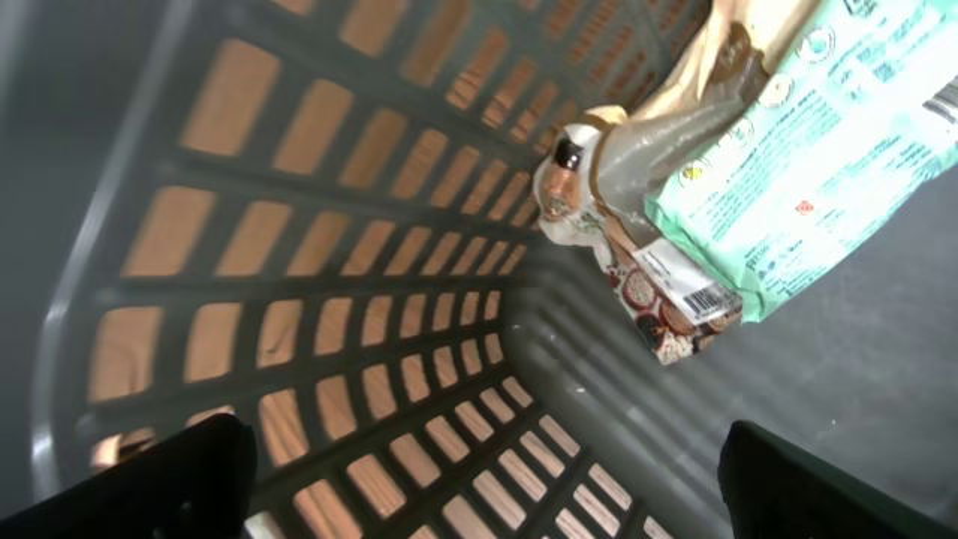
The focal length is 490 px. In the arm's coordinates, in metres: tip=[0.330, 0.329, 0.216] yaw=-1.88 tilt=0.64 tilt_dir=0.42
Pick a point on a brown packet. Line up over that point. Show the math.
Brown packet: pixel (665, 298)
Spot straight below the gripper: (633, 335)
Error right in the image ≈ 0.019 m
Error up in the image ≈ 0.022 m
Image right, in the arm's axes = (cos(yaw), sin(yaw)) = (cos(-1.88), sin(-1.88)) = (-0.304, -0.953)
Image up, in the arm's axes = (-sin(yaw), cos(yaw)) = (0.953, -0.304)
Move = error right · image right + error up · image up = 0.019 · (-0.304, -0.953) + 0.022 · (0.953, -0.304) = (0.015, -0.025) m
Goal = tip + move = (0.330, 0.329) + (0.015, -0.025) = (0.345, 0.304) m
Length of the move = √(0.015² + (-0.025)²) = 0.029 m
Lined up before moving (within 0.02 m)? 0.029 ≥ 0.02, so no
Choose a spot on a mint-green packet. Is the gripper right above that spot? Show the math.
Mint-green packet: pixel (807, 134)
Spot straight below the gripper: (633, 335)
Error right in the image ≈ 0.072 m
Error up in the image ≈ 0.087 m
Image right, in the arm's axes = (cos(yaw), sin(yaw)) = (cos(-1.88), sin(-1.88)) = (-0.304, -0.953)
Image up, in the arm's axes = (-sin(yaw), cos(yaw)) = (0.953, -0.304)
Move = error right · image right + error up · image up = 0.072 · (-0.304, -0.953) + 0.087 · (0.953, -0.304) = (0.061, -0.095) m
Goal = tip + move = (0.330, 0.329) + (0.061, -0.095) = (0.391, 0.234) m
Length of the move = √(0.061² + (-0.095)²) = 0.113 m
Lined up (within 0.02 m)? 0.113 ≥ 0.02, so no
